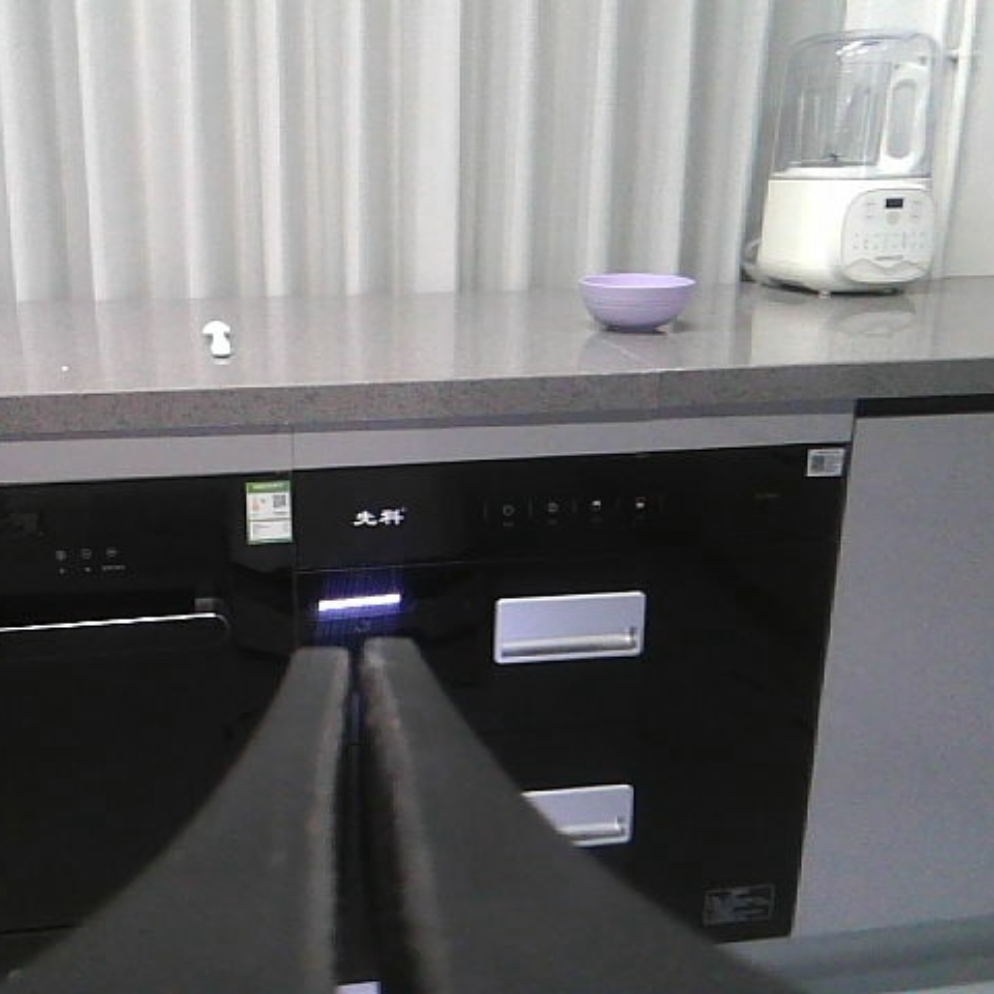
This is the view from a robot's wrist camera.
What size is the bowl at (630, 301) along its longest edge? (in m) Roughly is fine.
Looks like 0.11 m.
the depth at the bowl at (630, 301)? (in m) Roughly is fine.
1.20 m, roughly.
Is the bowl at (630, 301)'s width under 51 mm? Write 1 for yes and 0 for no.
0
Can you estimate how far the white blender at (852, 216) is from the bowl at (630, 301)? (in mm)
I'd say 446 mm.
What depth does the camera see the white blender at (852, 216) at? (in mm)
The white blender at (852, 216) sits about 1420 mm away.
